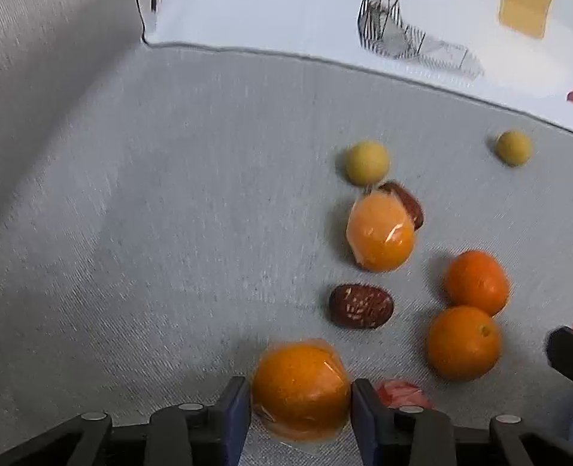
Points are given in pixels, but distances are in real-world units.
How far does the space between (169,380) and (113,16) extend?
8.68 inches

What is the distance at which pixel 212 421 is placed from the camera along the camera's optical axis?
10.1cm

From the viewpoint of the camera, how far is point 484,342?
0.649ft

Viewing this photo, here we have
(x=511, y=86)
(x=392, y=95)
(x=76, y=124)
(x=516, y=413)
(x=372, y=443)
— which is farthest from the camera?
(x=511, y=86)

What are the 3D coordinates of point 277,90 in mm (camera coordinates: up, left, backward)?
(103, 7, -309)

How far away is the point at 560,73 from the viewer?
1.322 feet

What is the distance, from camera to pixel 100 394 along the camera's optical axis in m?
0.18

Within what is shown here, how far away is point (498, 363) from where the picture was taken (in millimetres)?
223

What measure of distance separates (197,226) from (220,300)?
0.04 meters

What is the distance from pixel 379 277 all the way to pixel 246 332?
0.262ft

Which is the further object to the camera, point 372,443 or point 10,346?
point 10,346

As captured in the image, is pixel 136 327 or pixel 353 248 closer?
pixel 136 327

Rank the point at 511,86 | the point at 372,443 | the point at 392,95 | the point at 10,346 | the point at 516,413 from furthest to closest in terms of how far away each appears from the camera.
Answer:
the point at 511,86 → the point at 392,95 → the point at 516,413 → the point at 10,346 → the point at 372,443

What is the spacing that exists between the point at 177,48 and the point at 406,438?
319 mm

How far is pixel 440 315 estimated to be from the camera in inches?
8.39

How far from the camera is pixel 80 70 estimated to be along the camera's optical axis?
22.4 centimetres

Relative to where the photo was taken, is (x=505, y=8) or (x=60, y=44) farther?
(x=505, y=8)

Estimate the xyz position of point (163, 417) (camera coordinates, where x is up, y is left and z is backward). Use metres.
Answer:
(-0.041, 0.029, -0.093)

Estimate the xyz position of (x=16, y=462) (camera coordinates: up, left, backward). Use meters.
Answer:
(-0.042, 0.053, -0.065)

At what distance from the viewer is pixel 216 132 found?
27.8 centimetres

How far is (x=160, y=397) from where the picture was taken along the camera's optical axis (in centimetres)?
18.4

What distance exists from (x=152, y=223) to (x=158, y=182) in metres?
0.03

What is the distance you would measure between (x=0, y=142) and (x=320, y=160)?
0.610 feet
